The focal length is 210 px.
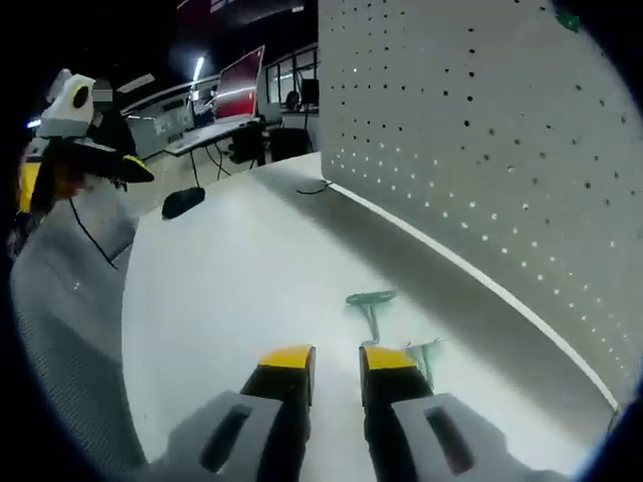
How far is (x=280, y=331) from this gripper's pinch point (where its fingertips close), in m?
0.07

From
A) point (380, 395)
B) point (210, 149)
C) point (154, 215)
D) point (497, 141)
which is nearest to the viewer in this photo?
point (380, 395)

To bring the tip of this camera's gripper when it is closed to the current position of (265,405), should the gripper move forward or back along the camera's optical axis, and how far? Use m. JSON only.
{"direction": "back", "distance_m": 0.074}

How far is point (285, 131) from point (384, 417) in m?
2.69

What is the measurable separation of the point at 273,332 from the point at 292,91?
406.7 centimetres

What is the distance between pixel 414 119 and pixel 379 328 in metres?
0.21

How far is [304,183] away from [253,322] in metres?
0.29

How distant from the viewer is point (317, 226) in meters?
0.28

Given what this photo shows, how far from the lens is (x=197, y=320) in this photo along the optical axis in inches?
6.42

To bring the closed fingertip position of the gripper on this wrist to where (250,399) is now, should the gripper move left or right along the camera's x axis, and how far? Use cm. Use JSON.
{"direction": "left", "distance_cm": 4.0}

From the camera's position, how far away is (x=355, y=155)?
287 millimetres

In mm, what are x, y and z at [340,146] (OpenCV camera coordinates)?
(9, -156, 304)

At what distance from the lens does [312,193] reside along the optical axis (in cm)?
35.3

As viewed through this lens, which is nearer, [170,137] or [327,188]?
[327,188]

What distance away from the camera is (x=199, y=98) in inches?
140.39

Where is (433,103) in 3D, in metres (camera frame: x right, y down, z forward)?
(0.099, -0.143, 0.160)

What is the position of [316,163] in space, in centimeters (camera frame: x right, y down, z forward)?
(-4.1, -20.2, 48.4)

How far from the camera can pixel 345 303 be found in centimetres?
18.5

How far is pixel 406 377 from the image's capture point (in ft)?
0.24

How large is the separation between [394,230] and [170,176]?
4278 mm

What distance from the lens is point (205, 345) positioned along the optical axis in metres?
0.14

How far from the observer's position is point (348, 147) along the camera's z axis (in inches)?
11.47

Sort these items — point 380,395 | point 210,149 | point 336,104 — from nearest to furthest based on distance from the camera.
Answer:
point 380,395, point 336,104, point 210,149

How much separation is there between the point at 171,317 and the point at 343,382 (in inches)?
6.99

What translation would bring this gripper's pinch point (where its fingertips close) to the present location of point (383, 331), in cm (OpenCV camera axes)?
(2.9, 1.5, 3.5)

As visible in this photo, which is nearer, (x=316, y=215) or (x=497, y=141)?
(x=497, y=141)

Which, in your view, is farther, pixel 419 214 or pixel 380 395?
pixel 419 214
